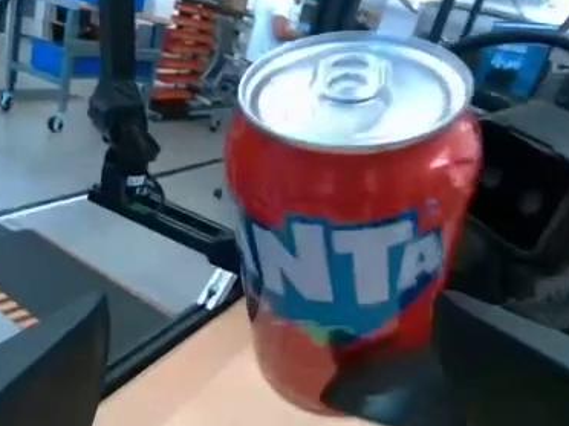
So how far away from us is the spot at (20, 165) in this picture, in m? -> 2.759 meters
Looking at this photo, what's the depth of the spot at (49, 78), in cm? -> 346.3 centimeters
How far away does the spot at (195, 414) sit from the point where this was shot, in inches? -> 15.2 inches
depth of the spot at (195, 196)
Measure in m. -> 3.247 meters
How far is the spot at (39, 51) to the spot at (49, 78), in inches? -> 7.9 inches
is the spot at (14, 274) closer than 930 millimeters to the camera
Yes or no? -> no
